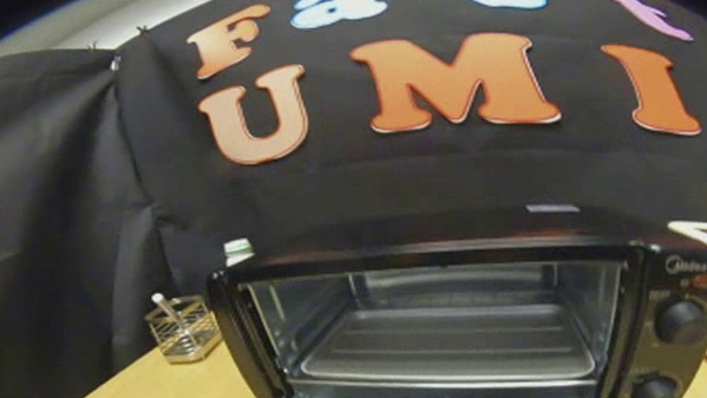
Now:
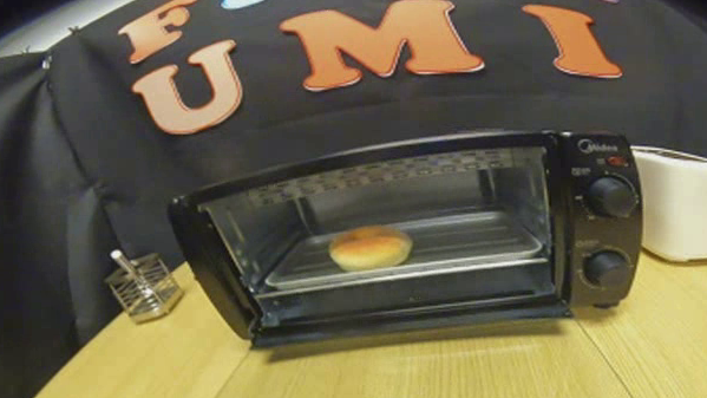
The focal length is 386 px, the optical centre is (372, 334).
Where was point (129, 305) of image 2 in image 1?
[165, 341]
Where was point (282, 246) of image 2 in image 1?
[326, 319]
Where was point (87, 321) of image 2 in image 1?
[125, 341]
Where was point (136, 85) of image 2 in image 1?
[202, 104]
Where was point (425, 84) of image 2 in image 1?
[497, 134]
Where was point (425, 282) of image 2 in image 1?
[465, 392]
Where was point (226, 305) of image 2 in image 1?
[256, 380]
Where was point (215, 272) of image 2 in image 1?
[250, 348]
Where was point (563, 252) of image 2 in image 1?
[616, 371]
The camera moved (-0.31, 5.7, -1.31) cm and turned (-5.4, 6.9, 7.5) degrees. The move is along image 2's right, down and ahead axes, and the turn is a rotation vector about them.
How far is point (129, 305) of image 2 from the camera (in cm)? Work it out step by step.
In image 1: (165, 341)
Lens distortion: too large to triangulate
Depth by eye ≈ 49.2 cm
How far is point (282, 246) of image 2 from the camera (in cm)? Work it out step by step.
In image 1: (326, 319)
Lens distortion: too large to triangulate
Depth by eye ≈ 37.9 cm
